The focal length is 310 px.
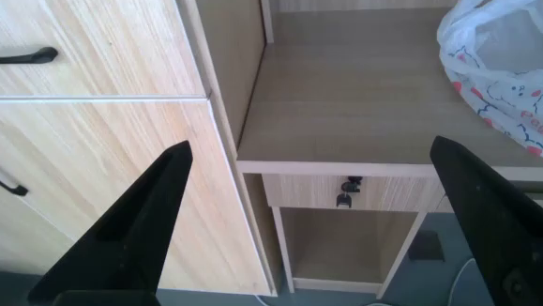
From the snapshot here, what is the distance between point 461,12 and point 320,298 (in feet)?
2.848

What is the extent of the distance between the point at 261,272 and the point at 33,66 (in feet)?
2.153

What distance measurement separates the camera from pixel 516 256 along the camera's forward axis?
0.078 m

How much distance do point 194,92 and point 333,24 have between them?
0.447 meters

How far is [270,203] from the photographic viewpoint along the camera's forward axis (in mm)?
568

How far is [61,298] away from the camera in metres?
0.065

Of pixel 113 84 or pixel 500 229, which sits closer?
pixel 500 229

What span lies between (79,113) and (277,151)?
0.281 meters

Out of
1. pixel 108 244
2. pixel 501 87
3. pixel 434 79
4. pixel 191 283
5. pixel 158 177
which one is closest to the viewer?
pixel 108 244

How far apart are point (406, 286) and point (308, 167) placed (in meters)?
0.780

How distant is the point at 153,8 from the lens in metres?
0.304

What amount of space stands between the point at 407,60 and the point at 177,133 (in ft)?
1.445

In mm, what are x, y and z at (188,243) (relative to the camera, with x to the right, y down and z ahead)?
(-196, 216, 730)

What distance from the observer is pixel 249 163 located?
1.511ft

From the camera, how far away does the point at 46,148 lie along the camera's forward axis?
0.511m

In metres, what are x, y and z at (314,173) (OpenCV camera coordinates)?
(0.064, 0.030, 0.452)

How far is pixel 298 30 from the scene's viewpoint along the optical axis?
69.1 cm

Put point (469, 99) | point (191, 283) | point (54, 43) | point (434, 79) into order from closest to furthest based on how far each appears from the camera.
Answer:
point (54, 43) → point (469, 99) → point (434, 79) → point (191, 283)

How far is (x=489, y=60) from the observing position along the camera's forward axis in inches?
21.70

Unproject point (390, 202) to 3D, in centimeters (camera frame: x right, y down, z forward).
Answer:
(20.5, 8.5, 51.8)

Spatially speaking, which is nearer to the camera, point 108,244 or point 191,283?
point 108,244

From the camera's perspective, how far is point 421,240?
3.473 feet

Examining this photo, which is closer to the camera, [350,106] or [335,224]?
[350,106]
